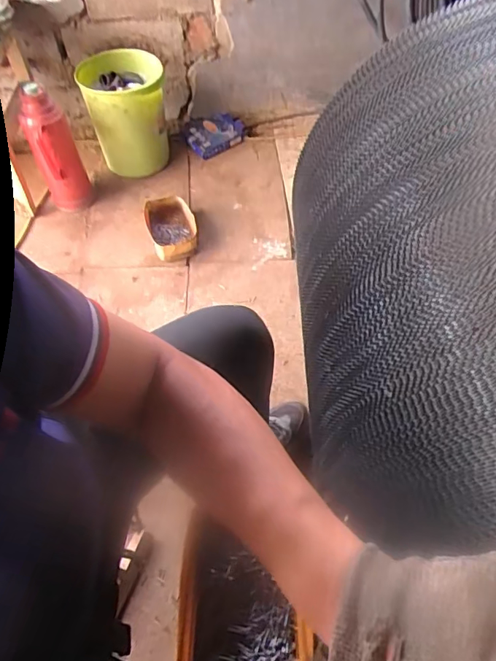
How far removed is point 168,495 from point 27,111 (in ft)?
3.045

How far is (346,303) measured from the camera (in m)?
0.537

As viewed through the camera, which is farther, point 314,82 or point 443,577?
point 314,82

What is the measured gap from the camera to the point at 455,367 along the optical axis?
0.398m

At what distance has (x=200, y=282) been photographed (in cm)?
120.8

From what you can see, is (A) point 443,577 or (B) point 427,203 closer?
(A) point 443,577

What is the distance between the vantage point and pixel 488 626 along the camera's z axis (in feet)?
0.778

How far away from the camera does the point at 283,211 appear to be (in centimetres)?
134.5

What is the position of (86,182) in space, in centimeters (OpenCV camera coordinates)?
(-44.8, -41.0, 132.4)

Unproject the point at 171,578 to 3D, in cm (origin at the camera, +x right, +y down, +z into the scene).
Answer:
(-13.6, 43.9, 84.3)

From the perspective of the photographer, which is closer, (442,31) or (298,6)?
(442,31)

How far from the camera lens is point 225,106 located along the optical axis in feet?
4.800

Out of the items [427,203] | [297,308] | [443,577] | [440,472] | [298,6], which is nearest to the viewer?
[443,577]

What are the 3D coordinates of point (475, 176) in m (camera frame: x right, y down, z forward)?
(0.221, -0.149, 0.464)

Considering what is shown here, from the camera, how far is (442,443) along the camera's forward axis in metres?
0.382

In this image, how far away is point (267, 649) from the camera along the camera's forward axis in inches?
18.19

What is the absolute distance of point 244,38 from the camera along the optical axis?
1.354 meters

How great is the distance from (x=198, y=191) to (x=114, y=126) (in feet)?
0.911

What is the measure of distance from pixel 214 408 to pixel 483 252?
0.274 m

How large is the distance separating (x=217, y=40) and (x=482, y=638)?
146.4 cm

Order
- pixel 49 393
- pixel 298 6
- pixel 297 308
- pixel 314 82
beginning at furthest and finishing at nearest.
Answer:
1. pixel 314 82
2. pixel 298 6
3. pixel 297 308
4. pixel 49 393

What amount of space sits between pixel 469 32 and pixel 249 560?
25.90 inches

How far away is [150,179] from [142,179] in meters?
0.023
